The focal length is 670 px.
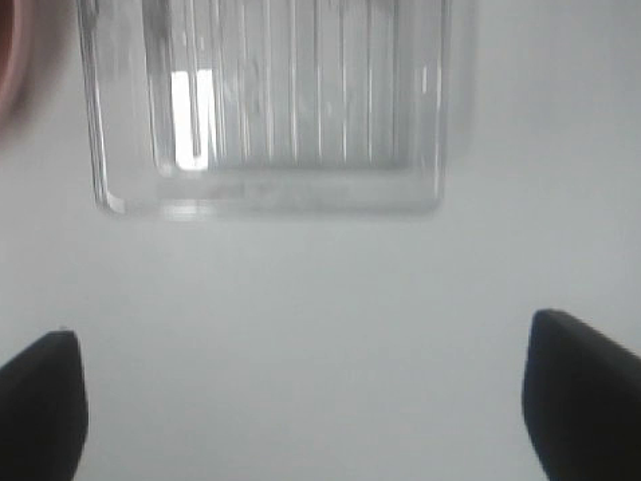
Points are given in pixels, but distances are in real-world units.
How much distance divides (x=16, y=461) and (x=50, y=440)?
0.035 feet

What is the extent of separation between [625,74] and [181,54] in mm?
180

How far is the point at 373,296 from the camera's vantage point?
0.996ft

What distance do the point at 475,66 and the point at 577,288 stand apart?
0.105 metres

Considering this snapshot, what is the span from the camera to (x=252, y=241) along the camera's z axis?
30.0 centimetres

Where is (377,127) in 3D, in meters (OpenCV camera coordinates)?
(0.024, -0.048, 0.282)

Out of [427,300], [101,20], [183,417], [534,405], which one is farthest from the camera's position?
[183,417]

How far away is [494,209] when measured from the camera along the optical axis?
288 millimetres

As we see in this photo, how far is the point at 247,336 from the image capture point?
314 mm

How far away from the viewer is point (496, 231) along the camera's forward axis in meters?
0.291

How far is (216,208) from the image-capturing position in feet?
0.973

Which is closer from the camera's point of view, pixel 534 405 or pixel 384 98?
pixel 534 405

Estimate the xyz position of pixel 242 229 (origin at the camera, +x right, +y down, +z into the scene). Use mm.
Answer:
(-35, -5, 299)

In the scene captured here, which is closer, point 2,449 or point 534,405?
point 2,449

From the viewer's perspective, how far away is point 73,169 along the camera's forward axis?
296 millimetres

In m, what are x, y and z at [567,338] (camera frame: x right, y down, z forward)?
(0.039, 0.015, 0.109)

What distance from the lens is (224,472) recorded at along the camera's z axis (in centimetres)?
33.7

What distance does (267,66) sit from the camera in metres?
0.277

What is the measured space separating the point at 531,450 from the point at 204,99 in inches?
8.54

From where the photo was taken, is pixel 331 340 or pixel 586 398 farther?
pixel 331 340

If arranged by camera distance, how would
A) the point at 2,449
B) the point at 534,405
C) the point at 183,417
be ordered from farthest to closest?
the point at 183,417 > the point at 534,405 > the point at 2,449

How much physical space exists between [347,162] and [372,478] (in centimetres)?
15.4

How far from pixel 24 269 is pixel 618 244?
0.264 metres
